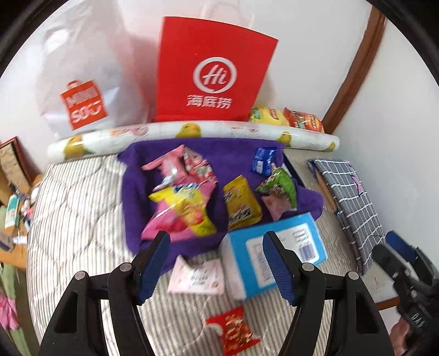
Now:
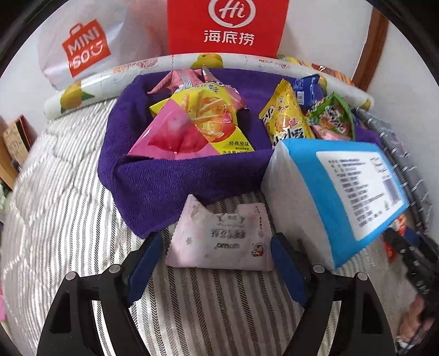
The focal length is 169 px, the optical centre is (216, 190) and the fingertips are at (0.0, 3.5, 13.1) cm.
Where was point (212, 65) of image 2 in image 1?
[192, 136]
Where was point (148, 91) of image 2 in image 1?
[143, 165]
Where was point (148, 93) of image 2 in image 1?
[143, 168]
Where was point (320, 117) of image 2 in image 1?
[269, 189]
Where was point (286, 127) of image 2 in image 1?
[238, 210]
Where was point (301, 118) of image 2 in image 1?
[249, 202]
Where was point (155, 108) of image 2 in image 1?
[154, 197]
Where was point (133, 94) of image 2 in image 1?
[134, 178]
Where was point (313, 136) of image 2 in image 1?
[260, 209]
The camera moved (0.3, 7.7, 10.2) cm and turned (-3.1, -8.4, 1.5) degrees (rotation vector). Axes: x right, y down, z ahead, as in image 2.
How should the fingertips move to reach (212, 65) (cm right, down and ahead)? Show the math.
In image 1: (192, 136)
Lens distortion: too large to triangulate
Depth by eye ≈ 21.8 cm
Right of the camera ≈ -0.7 cm
Down from the camera ≈ -20.1 cm
From the fingertips = (right, down, depth) − fingertips = (-0.7, -20.1, 21.8) − (0.0, 3.5, 13.1) = (-0.7, -23.6, 8.7) cm
Between the fingers? no
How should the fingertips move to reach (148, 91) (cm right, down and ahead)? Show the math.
In image 1: (143, 165)
Lens distortion: too large to triangulate
Depth by eye ≈ 19.1 cm
Right of the camera ≈ -9.4 cm
Down from the camera ≈ -13.7 cm
From the fingertips = (right, down, depth) − fingertips = (-9.4, -13.7, 19.1) − (0.0, 3.5, 13.1) = (-9.4, -17.2, 6.0) cm
Between the fingers? no
